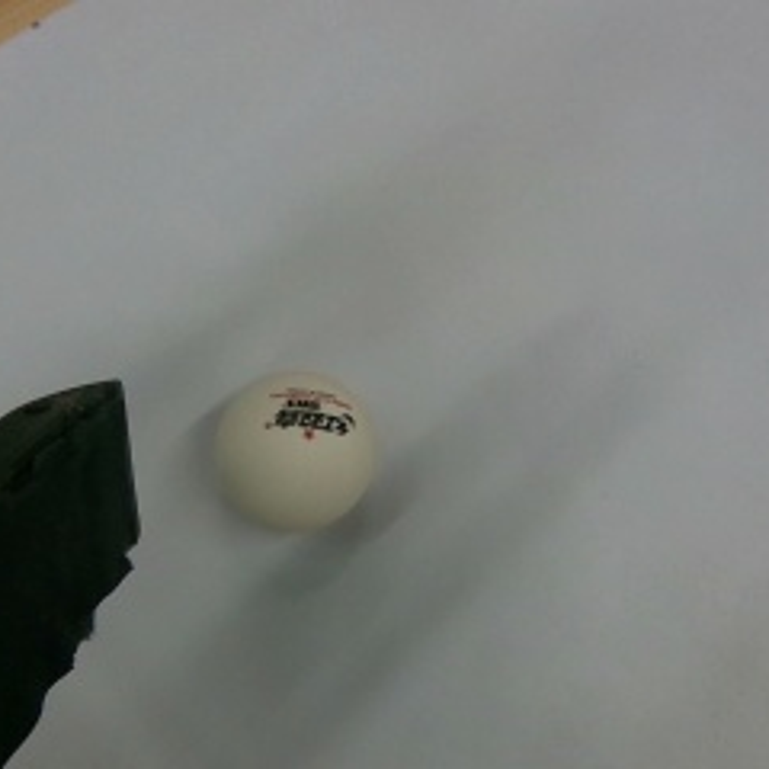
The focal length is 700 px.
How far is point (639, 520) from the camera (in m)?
0.194
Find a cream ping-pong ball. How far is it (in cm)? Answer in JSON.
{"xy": [296, 459], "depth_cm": 15.5}
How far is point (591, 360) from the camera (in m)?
0.208
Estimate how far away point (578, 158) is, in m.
0.230
